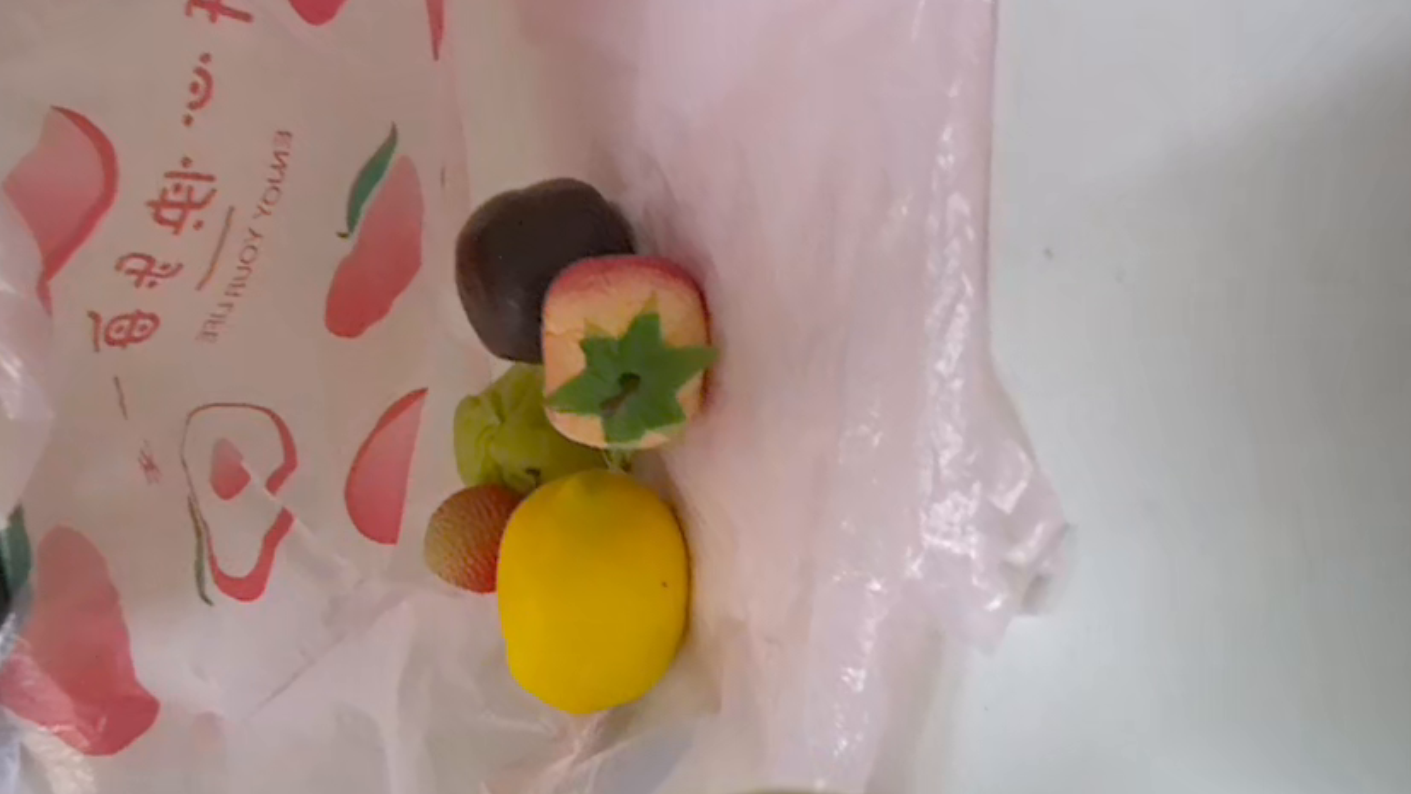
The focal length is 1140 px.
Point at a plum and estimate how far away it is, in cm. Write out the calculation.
Pixel: (546, 226)
Opposite edges: (471, 326), (592, 187)
Apparent size = √((592 − 471)² + (326 − 187)²) = 184 px
Physical size ≈ 5.9 cm
Depth = focal length × physical size ÷ apparent size = 1140 × 5.9 ÷ 184 = 36.6 cm
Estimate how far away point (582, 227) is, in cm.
37.4
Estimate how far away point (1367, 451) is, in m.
0.125
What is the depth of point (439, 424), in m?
0.447
